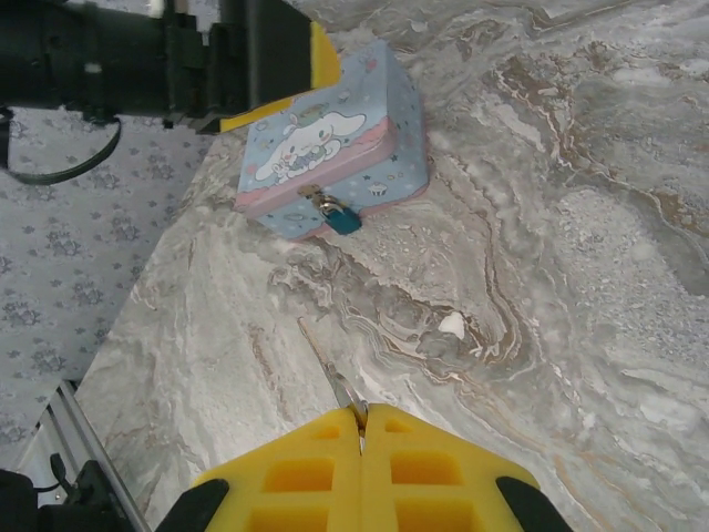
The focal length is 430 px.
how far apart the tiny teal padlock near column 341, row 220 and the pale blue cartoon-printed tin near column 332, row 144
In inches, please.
~2.8 inches
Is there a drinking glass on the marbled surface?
No, there is not.
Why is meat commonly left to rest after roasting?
Resting allows the juices to redistribute, so the meat stays moist when carved.
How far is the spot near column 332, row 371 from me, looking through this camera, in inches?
~14.2 inches
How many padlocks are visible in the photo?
There is one padlock.
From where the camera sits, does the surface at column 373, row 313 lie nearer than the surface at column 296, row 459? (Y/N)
N
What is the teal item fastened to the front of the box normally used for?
It is normally used to lock something shut and prevent unauthorised opening.
